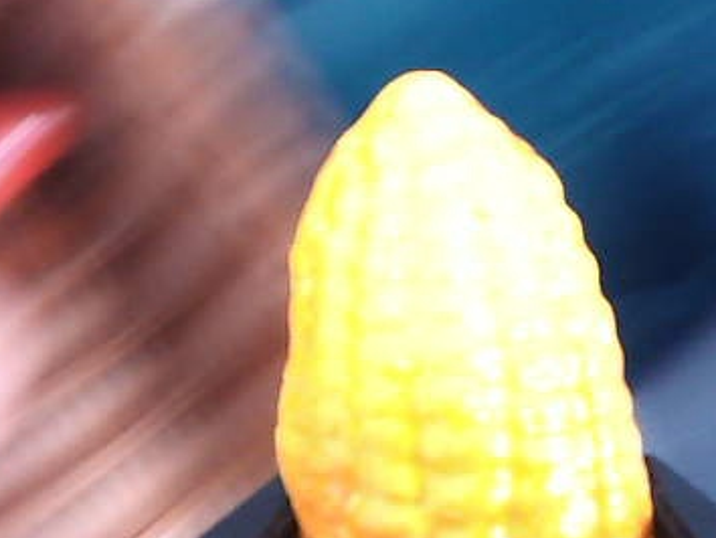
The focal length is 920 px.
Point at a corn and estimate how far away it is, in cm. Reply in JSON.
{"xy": [468, 468], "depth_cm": 9.6}
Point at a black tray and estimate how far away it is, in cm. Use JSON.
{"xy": [625, 81], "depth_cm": 32.1}
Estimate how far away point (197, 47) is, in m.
0.226
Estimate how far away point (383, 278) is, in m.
0.102
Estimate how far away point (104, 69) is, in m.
0.218
